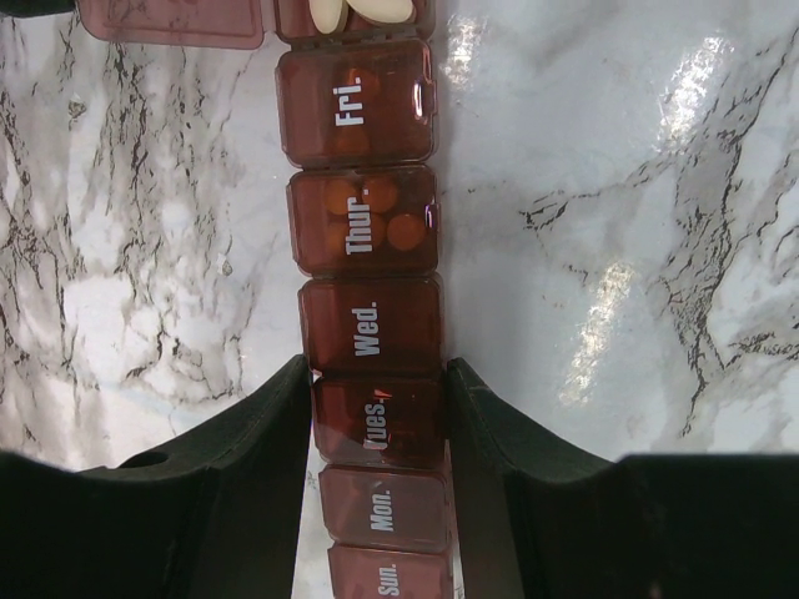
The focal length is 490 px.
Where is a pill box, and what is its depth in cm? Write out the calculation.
Position in the image: (356, 105)
Opposite edges: (280, 112), (434, 99)
Size in the image = √((434 - 280)² + (112 - 99)²) = 155 px
Physical size ≈ 3.9 cm
Depth = focal length · physical size / size in the image = 490 · 3.9 / 155 = 12.3 cm
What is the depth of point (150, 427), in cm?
18.6
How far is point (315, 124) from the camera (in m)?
0.120
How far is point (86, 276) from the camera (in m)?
0.173
